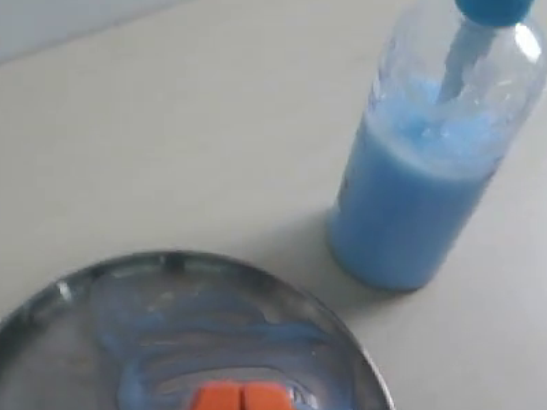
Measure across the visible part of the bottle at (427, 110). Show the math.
Actual span ≈ 7.7 cm
Endpoints: (373, 83), (506, 150)
Span in the image = √((506 − 373)² + (150 − 83)²) = 149 px
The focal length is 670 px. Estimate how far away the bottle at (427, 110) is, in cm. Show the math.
Depth = focal length × actual span ÷ span in the image = 670 × 7.7 ÷ 149 = 34.6 cm
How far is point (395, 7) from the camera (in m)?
0.643
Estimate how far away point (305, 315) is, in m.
0.445
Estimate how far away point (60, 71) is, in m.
0.568
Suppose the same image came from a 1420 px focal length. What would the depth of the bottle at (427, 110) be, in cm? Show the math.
Depth = focal length × actual span ÷ span in the image = 1420 × 7.7 ÷ 149 = 73.4 cm
